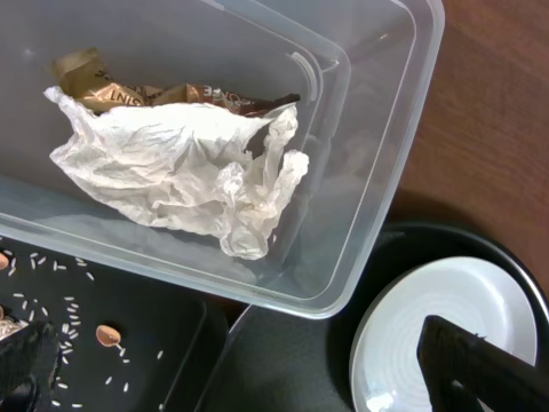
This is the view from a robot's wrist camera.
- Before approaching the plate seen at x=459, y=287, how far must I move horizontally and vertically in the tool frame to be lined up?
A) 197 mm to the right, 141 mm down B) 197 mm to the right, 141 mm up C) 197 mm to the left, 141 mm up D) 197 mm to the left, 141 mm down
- A
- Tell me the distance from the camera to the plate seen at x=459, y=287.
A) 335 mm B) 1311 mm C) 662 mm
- A
